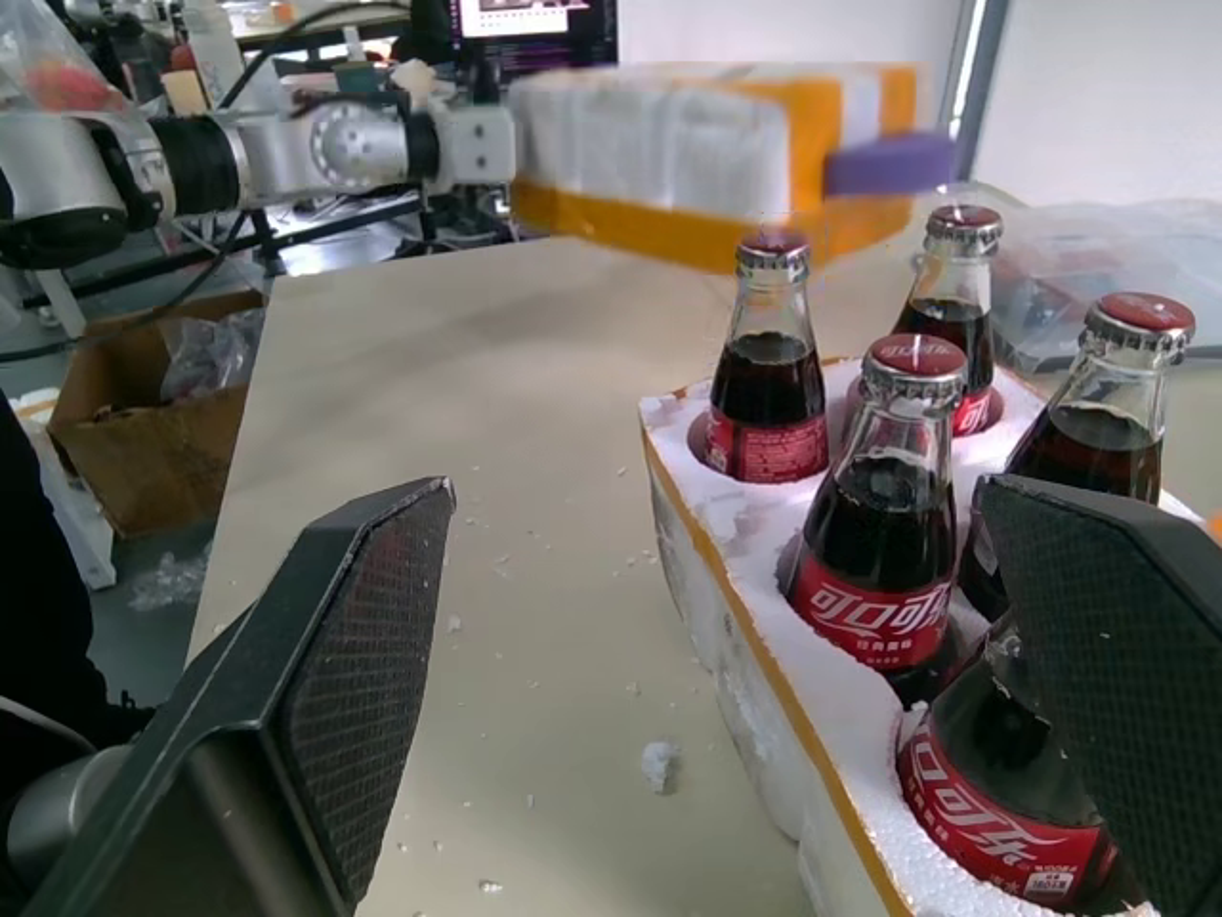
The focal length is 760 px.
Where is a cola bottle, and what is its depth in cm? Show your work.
Position in the image: (766, 438)
Edges: (766, 230), (766, 482)
Span in pixels = 482 - 230 = 252 px
Physical span ≈ 9.9 cm
Distance from the camera = focal length × physical span / span in pixels = 760 × 9.9 / 252 = 29.9 cm
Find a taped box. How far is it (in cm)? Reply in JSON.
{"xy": [816, 721], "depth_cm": 21.6}
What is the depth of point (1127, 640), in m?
0.072
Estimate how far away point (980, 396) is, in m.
0.319
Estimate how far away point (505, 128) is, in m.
0.457
